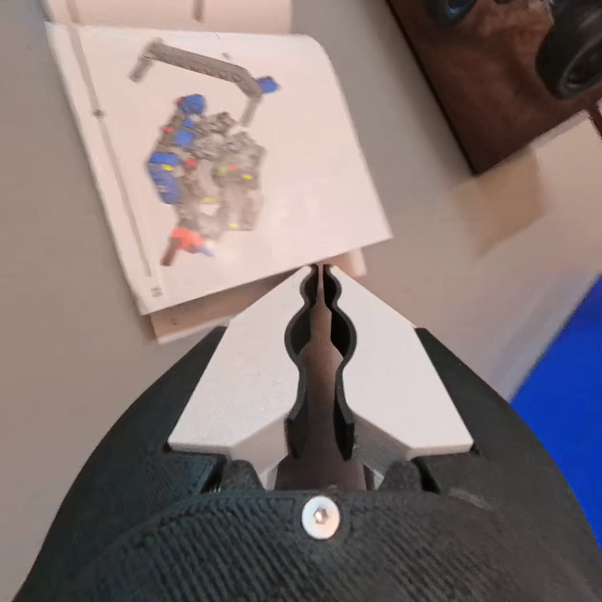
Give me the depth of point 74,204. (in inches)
5.3 in.
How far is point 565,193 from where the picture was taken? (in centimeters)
22.6 cm.
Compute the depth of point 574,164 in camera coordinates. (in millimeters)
232 mm.
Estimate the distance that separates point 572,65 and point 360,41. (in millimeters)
113 mm.
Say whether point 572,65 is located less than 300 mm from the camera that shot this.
Yes.
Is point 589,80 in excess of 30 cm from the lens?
No.
